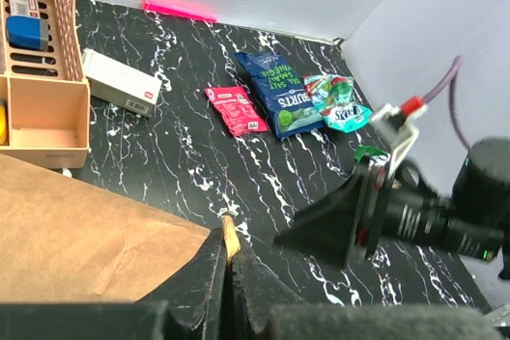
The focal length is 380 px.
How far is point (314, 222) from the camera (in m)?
0.374
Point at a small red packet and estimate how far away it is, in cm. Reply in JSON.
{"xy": [231, 100], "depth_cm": 67.5}
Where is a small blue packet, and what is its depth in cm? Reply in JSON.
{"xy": [293, 113], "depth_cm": 70.9}
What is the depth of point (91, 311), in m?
0.033
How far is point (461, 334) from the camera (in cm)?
3.2
